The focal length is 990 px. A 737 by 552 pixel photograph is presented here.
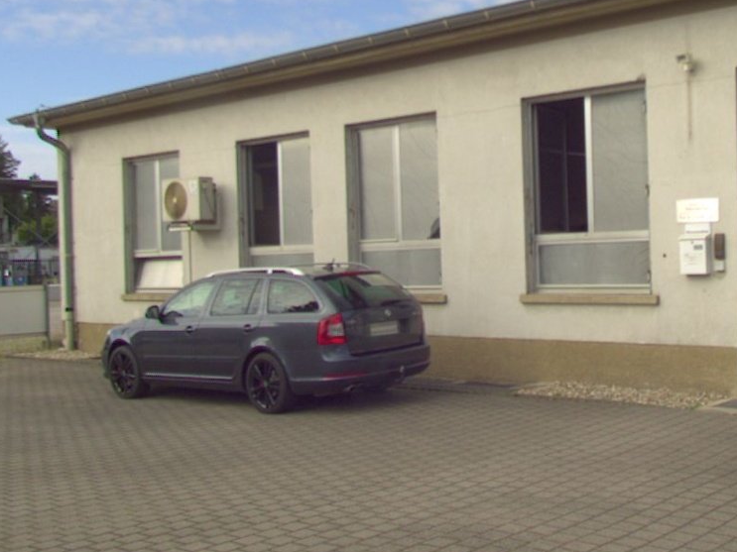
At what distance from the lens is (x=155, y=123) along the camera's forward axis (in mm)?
16383

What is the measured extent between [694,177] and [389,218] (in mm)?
4442

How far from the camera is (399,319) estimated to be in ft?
33.6

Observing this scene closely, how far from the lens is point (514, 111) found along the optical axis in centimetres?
1136

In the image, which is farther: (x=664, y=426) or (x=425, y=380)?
(x=425, y=380)

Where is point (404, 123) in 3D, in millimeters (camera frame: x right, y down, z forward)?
(469, -1894, 12575)

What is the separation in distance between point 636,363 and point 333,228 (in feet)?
15.8

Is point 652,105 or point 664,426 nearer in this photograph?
point 664,426

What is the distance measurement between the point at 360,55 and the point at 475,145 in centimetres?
185

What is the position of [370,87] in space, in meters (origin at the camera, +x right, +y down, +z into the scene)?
(0.05, -2.40, 12.98)

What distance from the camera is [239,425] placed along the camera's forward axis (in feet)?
34.8

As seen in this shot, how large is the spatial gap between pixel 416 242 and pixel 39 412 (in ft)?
16.5

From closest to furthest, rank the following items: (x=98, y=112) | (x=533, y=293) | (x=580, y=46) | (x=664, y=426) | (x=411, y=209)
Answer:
(x=664, y=426), (x=580, y=46), (x=533, y=293), (x=411, y=209), (x=98, y=112)

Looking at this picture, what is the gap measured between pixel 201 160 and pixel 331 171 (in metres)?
2.91

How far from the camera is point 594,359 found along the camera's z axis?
10.7 meters

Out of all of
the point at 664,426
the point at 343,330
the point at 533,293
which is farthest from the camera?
the point at 533,293

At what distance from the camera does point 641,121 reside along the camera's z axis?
1031cm

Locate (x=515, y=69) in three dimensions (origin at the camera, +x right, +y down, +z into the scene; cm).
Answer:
(171, -232, 1133)

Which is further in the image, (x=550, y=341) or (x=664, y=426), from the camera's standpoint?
(x=550, y=341)

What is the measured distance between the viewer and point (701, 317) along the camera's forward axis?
9815 mm

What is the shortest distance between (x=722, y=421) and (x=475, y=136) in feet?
15.0

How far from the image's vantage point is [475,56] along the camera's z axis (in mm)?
11750

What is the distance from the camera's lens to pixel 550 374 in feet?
36.5
